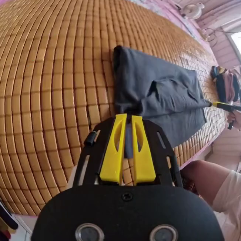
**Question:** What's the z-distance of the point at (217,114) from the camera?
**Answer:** ~0.625 m

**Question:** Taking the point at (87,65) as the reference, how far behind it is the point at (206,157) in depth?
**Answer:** ~1.443 m

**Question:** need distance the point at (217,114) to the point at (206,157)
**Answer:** ~1.739 m

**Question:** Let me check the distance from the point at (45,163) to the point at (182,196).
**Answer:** ~0.258 m

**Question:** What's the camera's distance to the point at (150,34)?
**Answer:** ~0.378 m

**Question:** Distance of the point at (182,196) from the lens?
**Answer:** ~0.043 m

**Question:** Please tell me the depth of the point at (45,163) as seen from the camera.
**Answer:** ~0.191 m

